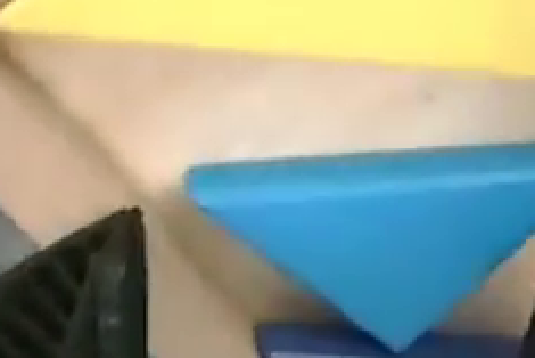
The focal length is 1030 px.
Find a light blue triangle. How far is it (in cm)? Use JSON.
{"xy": [392, 236], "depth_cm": 12.4}
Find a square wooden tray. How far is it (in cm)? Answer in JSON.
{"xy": [73, 131], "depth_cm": 12.3}
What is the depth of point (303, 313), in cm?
13.7
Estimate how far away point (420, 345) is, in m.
0.134
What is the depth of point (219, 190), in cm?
12.3
